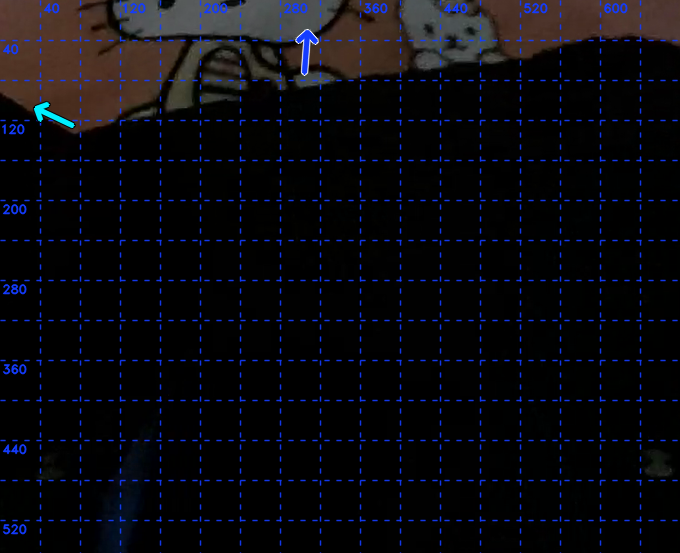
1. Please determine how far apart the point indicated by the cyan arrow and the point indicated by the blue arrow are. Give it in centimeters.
14.3 centimetres.
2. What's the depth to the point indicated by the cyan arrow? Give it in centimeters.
22.0 centimetres.
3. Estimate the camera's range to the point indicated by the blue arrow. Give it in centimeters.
27.1 centimetres.
